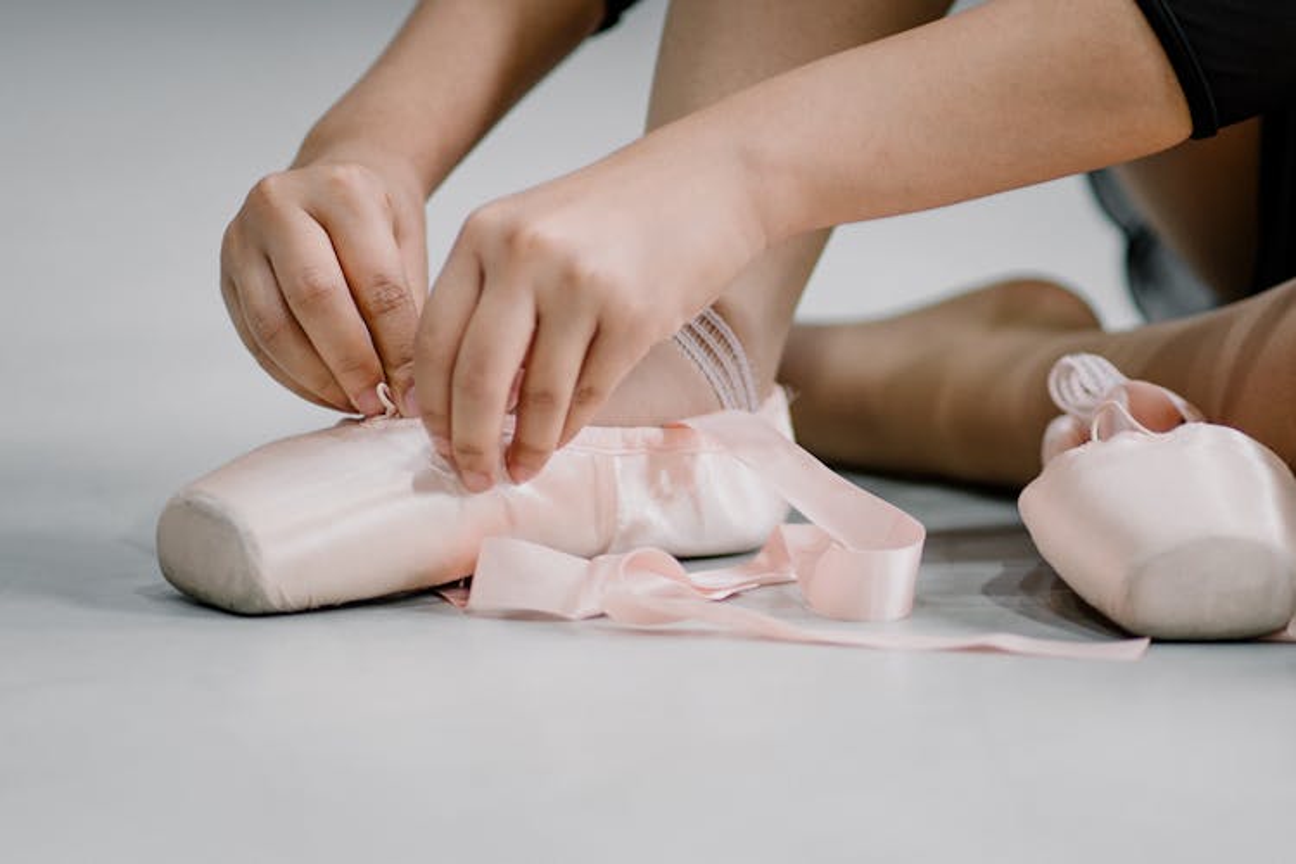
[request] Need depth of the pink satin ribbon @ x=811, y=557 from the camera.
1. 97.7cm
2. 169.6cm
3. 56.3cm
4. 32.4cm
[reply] 1
